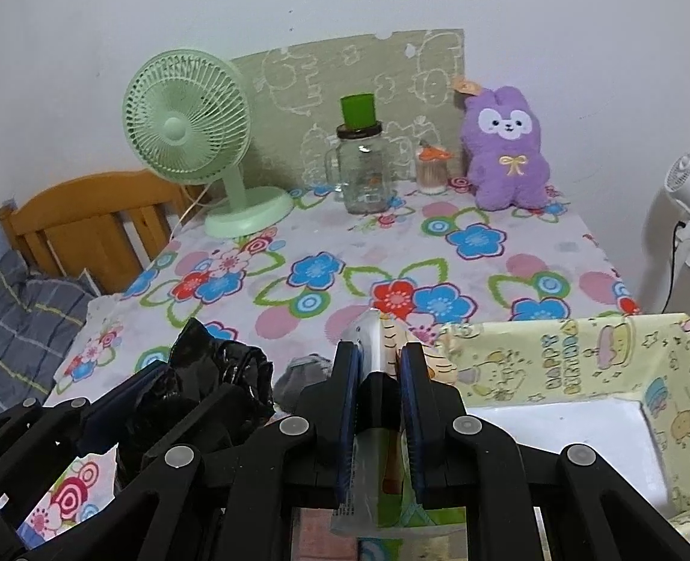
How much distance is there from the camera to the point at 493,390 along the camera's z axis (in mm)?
252

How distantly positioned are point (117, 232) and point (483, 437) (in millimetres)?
1019

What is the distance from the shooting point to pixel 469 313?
376 millimetres

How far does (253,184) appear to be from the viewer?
75.1 centimetres

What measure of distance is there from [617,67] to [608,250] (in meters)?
0.419

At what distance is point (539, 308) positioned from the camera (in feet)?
1.173

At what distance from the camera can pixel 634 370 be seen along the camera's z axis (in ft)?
0.700

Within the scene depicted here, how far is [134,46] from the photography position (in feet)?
1.909

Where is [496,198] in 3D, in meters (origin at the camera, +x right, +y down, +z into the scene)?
(0.231, -0.125, 0.524)

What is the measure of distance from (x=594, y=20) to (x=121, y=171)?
3.491ft

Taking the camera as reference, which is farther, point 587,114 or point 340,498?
point 587,114

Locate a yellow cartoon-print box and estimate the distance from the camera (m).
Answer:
[675,408], 0.173 m

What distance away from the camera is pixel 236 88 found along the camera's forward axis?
44.3 cm

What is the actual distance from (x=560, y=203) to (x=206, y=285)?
1.871ft

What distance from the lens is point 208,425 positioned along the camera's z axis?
113 mm

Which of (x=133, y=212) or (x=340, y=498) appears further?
(x=133, y=212)

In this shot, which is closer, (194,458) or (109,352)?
(194,458)

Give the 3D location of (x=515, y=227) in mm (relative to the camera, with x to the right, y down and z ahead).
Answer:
(245, -75, 492)

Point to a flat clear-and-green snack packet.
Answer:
(381, 504)
